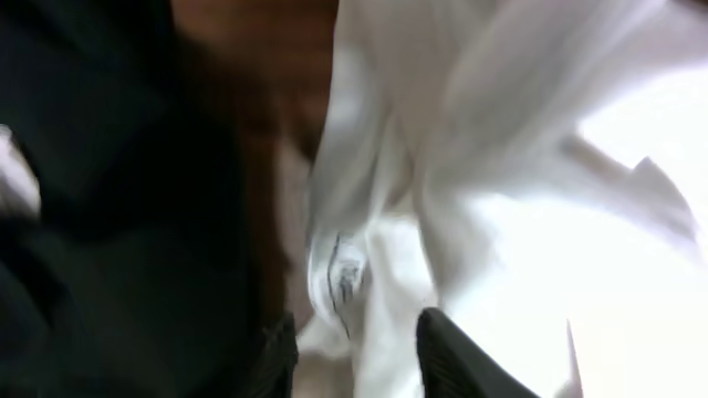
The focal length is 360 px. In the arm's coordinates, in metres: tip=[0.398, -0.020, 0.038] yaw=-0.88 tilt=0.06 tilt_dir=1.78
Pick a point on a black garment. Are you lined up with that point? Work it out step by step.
Black garment: pixel (126, 278)
Going straight down, the gripper lands at: (357, 268)
Offset right in the picture ≈ -0.069 m
Offset up in the picture ≈ 0.004 m
Picture right, in the arm's axes = (cos(yaw), sin(yaw)) = (cos(-0.88), sin(-0.88)) = (0.637, -0.771)
Picture up, in the arm's axes = (-sin(yaw), cos(yaw)) = (0.771, 0.637)
Move = offset right × picture right + offset up × picture up = -0.069 × (0.637, -0.771) + 0.004 × (0.771, 0.637) = (-0.041, 0.056) m
Goal = tip + move = (0.398, -0.020) + (-0.041, 0.056) = (0.357, 0.036) m
Distance to move = √((-0.041)² + 0.056²) = 0.069 m
Lined up (within 0.02 m)? 0.069 ≥ 0.02, so no
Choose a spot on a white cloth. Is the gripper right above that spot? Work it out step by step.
White cloth: pixel (472, 77)
Going straight down, the gripper lands at: (357, 268)
Offset right in the picture ≈ 0.030 m
Offset up in the picture ≈ 0.060 m
Picture right, in the arm's axes = (cos(yaw), sin(yaw)) = (cos(-0.88), sin(-0.88)) = (0.637, -0.771)
Picture up, in the arm's axes = (-sin(yaw), cos(yaw)) = (0.771, 0.637)
Move = offset right × picture right + offset up × picture up = 0.030 × (0.637, -0.771) + 0.060 × (0.771, 0.637) = (0.065, 0.015) m
Goal = tip + move = (0.398, -0.020) + (0.065, 0.015) = (0.463, -0.005) m
Distance to move = √(0.065² + 0.015²) = 0.067 m
Lined up (within 0.02 m)? 0.067 ≥ 0.02, so no
